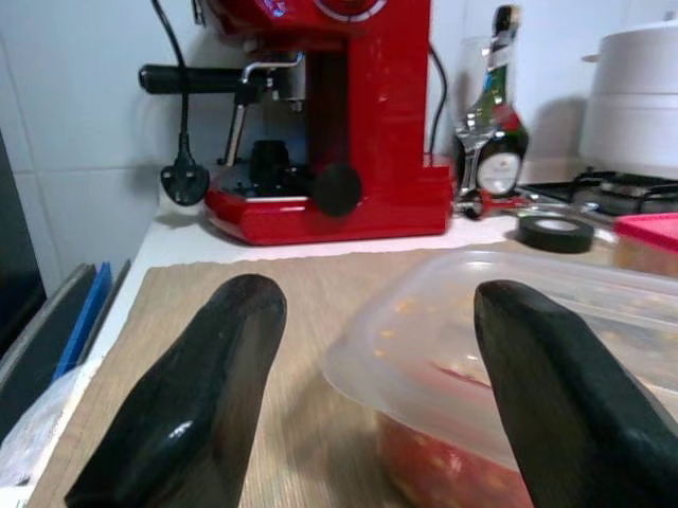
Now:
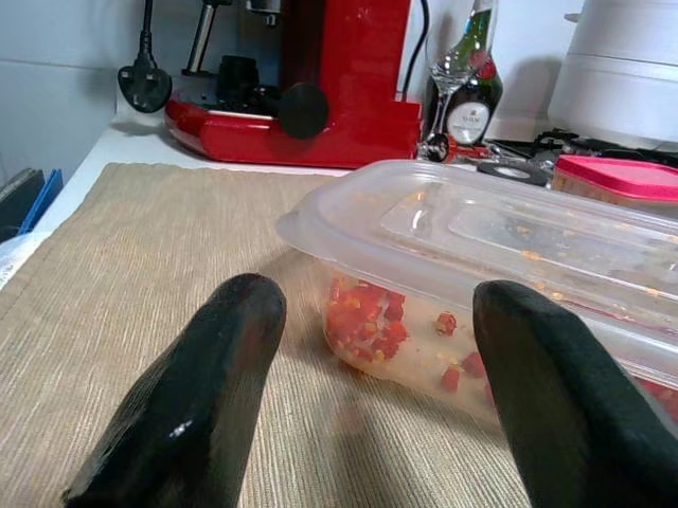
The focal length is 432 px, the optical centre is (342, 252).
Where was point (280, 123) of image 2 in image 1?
[314, 203]
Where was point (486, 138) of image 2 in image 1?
[519, 184]
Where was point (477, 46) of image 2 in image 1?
[498, 100]
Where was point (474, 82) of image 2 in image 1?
[499, 134]
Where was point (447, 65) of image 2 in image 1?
[471, 122]
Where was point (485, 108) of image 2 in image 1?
[515, 157]
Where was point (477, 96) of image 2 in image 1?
[504, 147]
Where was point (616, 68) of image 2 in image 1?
[646, 103]
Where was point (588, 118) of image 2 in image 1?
[626, 155]
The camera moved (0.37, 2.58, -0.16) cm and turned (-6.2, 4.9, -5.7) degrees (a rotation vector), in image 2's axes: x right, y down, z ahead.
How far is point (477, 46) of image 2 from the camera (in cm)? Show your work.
In image 1: (498, 100)
Lens distortion: small
Without the rotation = (498, 100) rotated by (6.2, -4.9, 5.7) degrees = (480, 66)
Shift in y = 66 - 46 = 20 px
Pixels from centre = 66 - 252 = -186 px
Depth = (focal length × move down - pixels from centre × move ahead) / shift = (432 × 2.58 - (-186) × (-0.16)) / 20 = (1114.56 - 29.76) / 20 = 1084.8 / 20 = 54.2 cm
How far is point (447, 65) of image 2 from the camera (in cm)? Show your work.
In image 1: (471, 122)
Lens distortion: small
Without the rotation = (471, 122) rotated by (6.2, -4.9, 5.7) degrees = (450, 85)
Shift in y = 85 - 65 = 20 px
Pixels from centre = 85 - 252 = -167 px
Depth = (focal length × move down - pixels from centre × move ahead) / shift = (432 × 2.58 - (-167) × (-0.16)) / 20 = (1114.56 - 26.72) / 20 = 1087.84 / 20 = 54.4 cm
